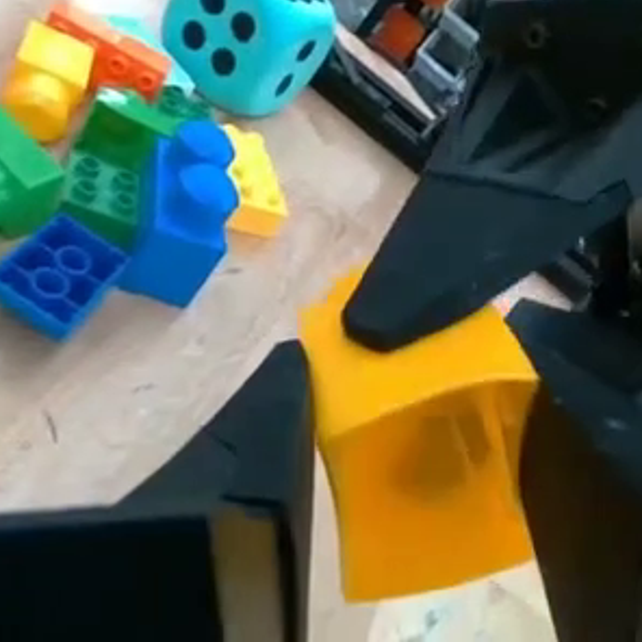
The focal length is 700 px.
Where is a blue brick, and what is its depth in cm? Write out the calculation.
Location: (53, 280)
Edge pixels: (17, 246), (96, 304)
Apparent span = √((96 − 17)² + (304 − 246)²) = 98 px
Physical span ≈ 3.3 cm
Distance from the camera = focal length × physical span / apparent span = 700 × 3.3 / 98 = 23.6 cm
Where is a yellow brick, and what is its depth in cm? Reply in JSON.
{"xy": [261, 215], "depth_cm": 35.6}
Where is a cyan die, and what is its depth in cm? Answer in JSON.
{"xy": [250, 14], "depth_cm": 40.1}
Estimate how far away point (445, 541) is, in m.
0.102
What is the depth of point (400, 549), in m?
0.101
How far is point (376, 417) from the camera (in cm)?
9.4
